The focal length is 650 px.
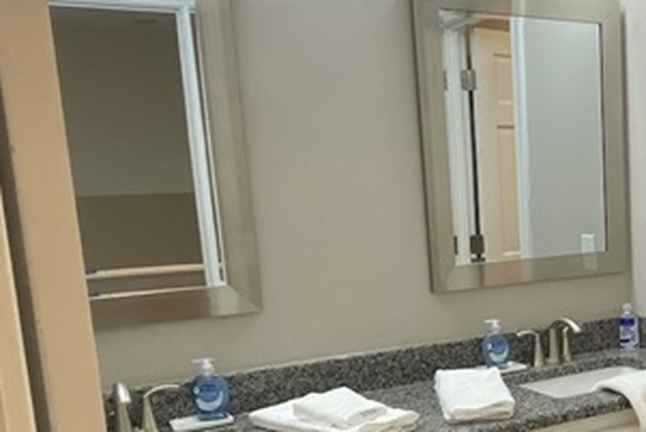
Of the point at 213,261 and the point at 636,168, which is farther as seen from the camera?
the point at 636,168

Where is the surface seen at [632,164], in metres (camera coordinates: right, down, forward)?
(1.07, -0.17, 2.12)

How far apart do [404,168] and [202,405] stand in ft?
2.68

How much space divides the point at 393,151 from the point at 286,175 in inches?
12.7

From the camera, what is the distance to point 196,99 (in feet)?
5.66

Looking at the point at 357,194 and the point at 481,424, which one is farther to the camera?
the point at 357,194

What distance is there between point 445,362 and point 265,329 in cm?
55

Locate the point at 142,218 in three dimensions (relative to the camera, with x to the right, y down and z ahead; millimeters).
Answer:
(-443, -2, 1728)

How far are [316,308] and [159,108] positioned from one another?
2.22 feet

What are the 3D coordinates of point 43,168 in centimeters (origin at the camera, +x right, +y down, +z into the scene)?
(-17, -3, 42)

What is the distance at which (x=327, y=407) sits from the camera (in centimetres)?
160

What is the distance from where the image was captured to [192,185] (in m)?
1.76

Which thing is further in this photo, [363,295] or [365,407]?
[363,295]

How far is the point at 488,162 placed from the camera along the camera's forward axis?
201 centimetres

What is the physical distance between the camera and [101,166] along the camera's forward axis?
168cm

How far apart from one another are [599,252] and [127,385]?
1.49 m

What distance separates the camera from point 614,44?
2.08 meters

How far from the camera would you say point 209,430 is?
5.48 feet

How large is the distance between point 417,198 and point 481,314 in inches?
16.9

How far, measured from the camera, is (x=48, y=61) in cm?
42

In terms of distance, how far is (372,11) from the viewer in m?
1.83
